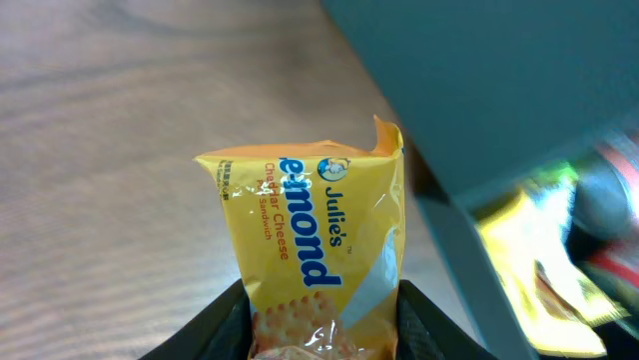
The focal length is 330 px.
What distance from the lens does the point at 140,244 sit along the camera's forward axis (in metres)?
0.24

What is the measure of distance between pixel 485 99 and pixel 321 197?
0.15 m

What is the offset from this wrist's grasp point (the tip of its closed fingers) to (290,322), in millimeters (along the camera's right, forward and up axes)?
(-7, -14, -2)

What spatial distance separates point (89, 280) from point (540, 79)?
335 mm

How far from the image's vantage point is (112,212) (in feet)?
0.79

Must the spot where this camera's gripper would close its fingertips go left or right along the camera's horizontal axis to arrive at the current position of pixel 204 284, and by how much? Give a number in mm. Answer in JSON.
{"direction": "left", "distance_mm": 89}

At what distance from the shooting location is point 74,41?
0.23 m

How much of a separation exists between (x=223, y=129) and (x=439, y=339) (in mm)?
213

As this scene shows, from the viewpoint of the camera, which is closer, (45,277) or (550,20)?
(550,20)

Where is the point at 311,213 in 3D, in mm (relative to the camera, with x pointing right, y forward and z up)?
(-3, 78, -8)

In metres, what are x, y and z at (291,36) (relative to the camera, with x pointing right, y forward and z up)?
(-0.023, 0.237, 0.106)

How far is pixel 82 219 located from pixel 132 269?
0.05 meters

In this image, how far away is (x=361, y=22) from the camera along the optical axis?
23.1 centimetres

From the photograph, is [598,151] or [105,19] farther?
[105,19]

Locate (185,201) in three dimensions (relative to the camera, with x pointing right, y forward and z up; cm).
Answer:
(-10.2, 24.2, -1.5)

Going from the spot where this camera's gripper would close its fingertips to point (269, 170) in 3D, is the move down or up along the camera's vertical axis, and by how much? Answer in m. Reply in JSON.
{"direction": "up", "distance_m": 0.036}

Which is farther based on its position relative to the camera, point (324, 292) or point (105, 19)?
point (105, 19)

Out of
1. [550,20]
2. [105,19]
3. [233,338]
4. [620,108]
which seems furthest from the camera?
[105,19]

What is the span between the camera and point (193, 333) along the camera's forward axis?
2.43 inches

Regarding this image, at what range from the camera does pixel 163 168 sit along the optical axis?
24.0 centimetres

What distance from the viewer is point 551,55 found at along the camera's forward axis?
187 millimetres

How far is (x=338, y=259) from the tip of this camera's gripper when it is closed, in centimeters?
2.2

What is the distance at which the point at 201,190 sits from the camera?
24.2 cm

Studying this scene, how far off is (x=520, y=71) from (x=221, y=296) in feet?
0.66

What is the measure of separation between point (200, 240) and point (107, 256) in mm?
71

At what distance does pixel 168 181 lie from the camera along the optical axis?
0.789 ft

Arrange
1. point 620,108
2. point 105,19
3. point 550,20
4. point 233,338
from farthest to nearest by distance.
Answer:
point 105,19
point 550,20
point 620,108
point 233,338
